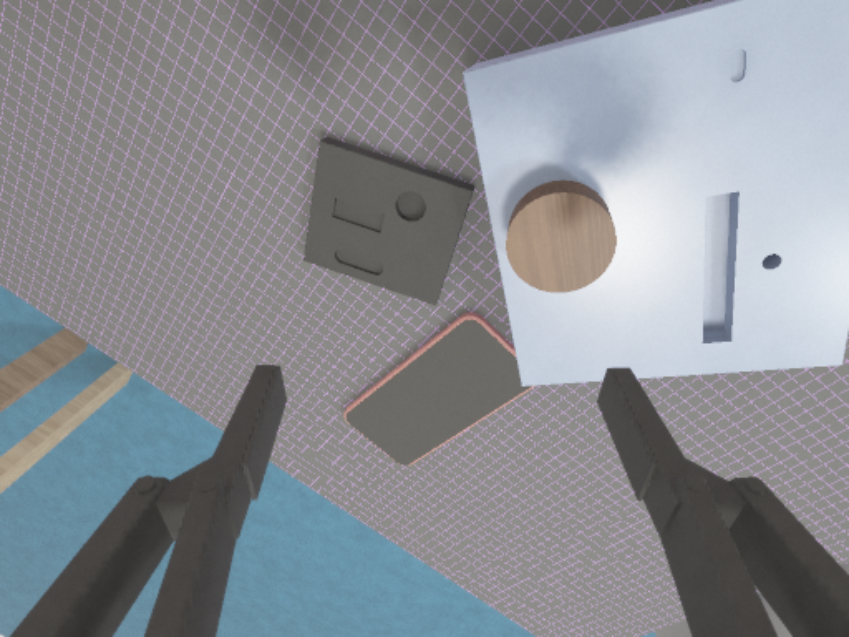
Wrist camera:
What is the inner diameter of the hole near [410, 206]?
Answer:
about 1.9 centimeters
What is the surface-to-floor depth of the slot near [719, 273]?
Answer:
about 1.3 centimeters
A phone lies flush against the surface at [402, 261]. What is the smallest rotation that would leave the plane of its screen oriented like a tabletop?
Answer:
about 0 degrees
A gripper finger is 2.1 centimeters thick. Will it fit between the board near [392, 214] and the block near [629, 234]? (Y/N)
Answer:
N
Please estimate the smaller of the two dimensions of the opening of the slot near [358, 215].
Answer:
about 1.3 centimeters
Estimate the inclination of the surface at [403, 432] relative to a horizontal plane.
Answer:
about 0 degrees
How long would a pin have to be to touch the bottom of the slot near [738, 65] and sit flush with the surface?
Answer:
about 0.3 centimeters
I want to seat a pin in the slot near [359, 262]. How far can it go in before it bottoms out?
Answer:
about 0.3 centimeters
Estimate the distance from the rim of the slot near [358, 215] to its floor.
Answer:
about 0.3 centimeters
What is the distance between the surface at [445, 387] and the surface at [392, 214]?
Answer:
about 14.0 centimeters
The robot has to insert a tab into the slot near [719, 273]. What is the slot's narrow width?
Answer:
about 1.4 centimeters
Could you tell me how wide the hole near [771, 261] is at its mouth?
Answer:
about 0.8 centimeters
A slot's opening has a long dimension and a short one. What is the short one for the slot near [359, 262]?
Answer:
about 1.1 centimeters
